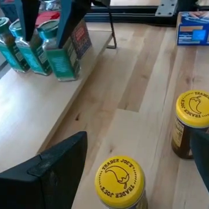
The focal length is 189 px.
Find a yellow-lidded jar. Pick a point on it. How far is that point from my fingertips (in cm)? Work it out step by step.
Where the fingertips would meet: pixel (137, 139), depth ≈ 11.0 cm
Yellow-lidded jar: pixel (121, 180), depth ≈ 17.6 cm
Ahead = object depth − fingertip depth = 17.6 − 11.0 = 6.6 cm
Right of the fingertips ≈ -0.8 cm
Down from the fingertips ≈ 5.0 cm
Straight-line distance = √(ahead² + right² + down²) = √(6.6² + (-0.8)² + 5.0²) = 8.3 cm
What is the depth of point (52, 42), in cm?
32.1
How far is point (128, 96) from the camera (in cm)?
39.4
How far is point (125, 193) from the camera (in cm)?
16.9
